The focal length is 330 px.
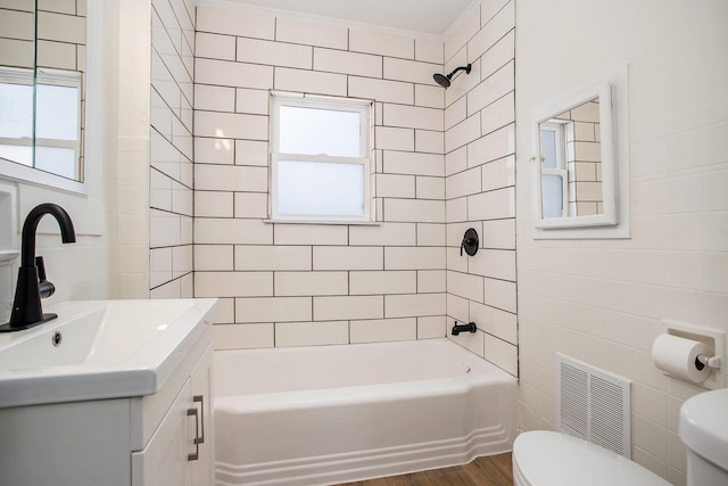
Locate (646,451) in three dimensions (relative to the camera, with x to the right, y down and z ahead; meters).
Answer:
(0.98, 0.72, 1.15)

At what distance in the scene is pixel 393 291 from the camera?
2350 mm

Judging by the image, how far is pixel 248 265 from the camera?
2146 mm

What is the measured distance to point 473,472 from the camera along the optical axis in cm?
161

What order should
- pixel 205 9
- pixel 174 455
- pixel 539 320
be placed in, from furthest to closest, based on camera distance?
pixel 205 9, pixel 539 320, pixel 174 455

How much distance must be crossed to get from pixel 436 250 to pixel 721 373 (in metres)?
1.60

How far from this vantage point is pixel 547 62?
1.56 metres

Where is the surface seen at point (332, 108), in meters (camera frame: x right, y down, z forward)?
(-0.22, -0.95, 2.35)

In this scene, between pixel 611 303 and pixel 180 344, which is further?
pixel 611 303

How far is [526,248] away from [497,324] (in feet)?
1.61

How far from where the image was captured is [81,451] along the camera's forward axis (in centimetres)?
48

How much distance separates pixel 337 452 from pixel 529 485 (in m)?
0.90

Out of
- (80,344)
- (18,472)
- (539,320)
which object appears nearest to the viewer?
(18,472)

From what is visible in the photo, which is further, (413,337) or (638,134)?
(413,337)

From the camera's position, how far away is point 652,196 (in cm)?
113

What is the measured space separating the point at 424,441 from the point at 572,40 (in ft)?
6.40

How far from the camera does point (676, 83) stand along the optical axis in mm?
1058

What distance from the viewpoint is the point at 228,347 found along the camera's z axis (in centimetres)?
212

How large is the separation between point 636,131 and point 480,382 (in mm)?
1312

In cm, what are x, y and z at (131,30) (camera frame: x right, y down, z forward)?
(-97, -88, 138)

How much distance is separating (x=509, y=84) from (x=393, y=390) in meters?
1.73

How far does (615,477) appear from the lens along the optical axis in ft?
3.06
